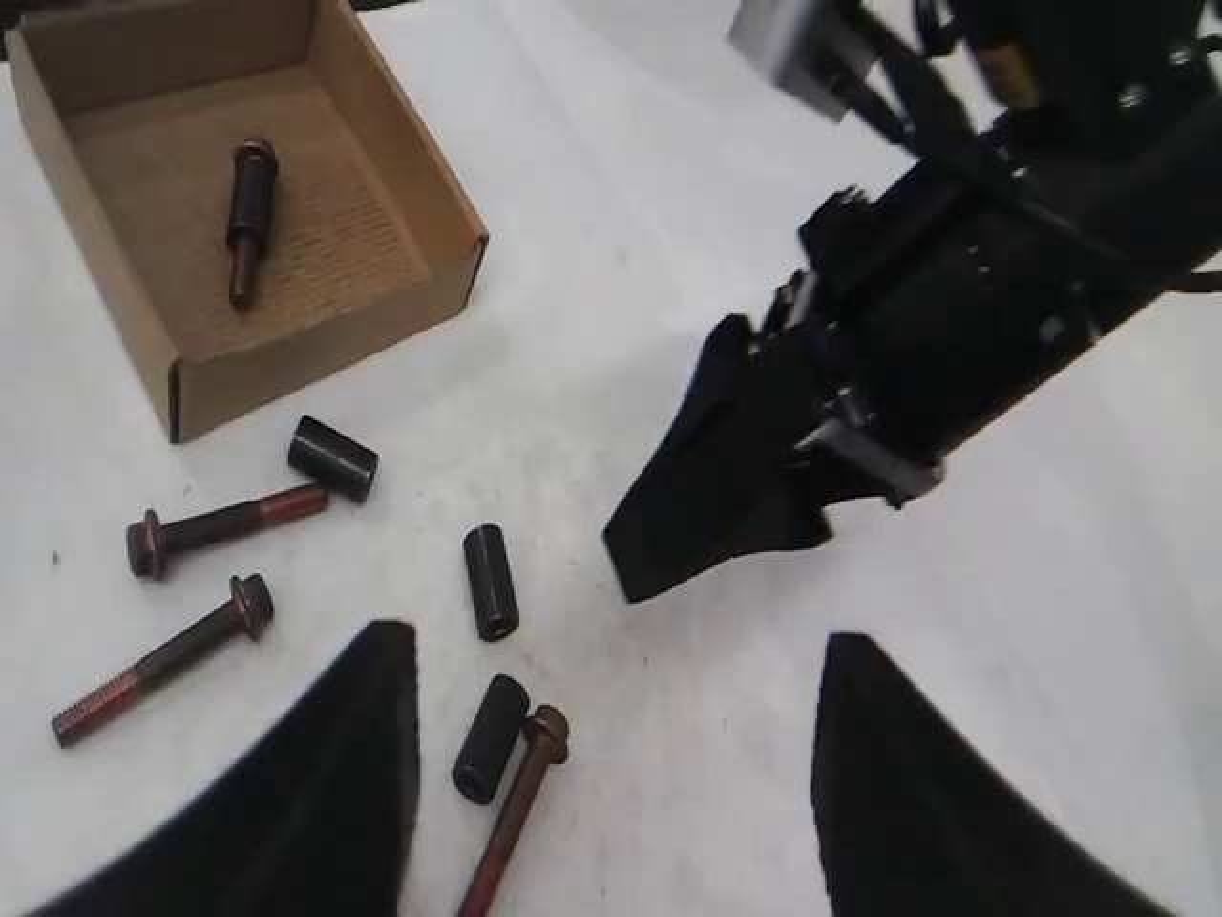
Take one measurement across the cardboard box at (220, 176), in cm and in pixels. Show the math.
Real size ≈ 14.5 cm
Edges: (81, 242), (401, 92)
Size in pixels = √((401 - 81)² + (242 - 92)²) = 353 px
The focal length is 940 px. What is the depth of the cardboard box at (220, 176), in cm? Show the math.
Distance from the camera = focal length · real size / size in pixels = 940 · 14.5 / 353 = 38.6 cm
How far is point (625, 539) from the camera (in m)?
0.289
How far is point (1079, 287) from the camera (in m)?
0.228
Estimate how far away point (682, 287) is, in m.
0.467
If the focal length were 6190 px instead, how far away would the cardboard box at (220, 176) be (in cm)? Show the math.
Distance from the camera = focal length · real size / size in pixels = 6190 · 14.5 / 353 = 254.3 cm
